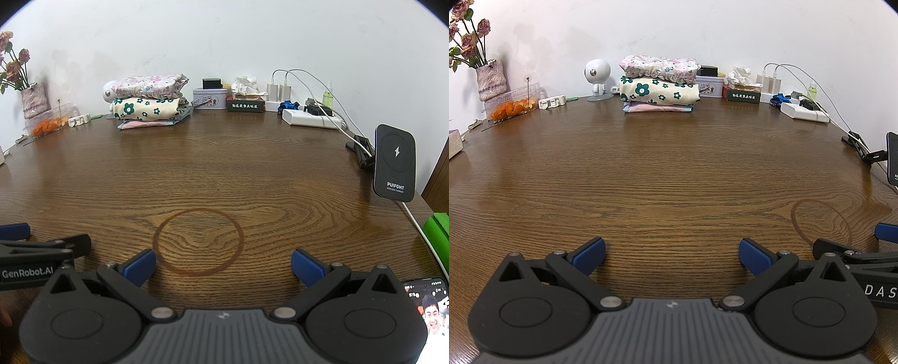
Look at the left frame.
> camera to the spot at pixel [318, 118] distance pls
[millimeters]
about 447 mm
> camera to the spot at pixel [151, 114] distance pls
[millimeters]
about 422 mm
> camera to the spot at pixel [328, 157] distance pls
[millimeters]
about 317 mm
> camera to the spot at pixel [275, 286] distance pls
[millimeters]
about 139 mm
> camera to the spot at pixel [172, 305] distance pls
[millimeters]
about 126 mm
> camera to the spot at pixel [202, 40] distance pls
[millimeters]
about 524 mm
> Estimate the true distance between the spot at pixel [172, 305] and the spot at pixel [199, 236]. [millimeters]
about 67 mm
> Report the depth value at the spot at pixel [199, 236]. [millimeters]
about 179 mm
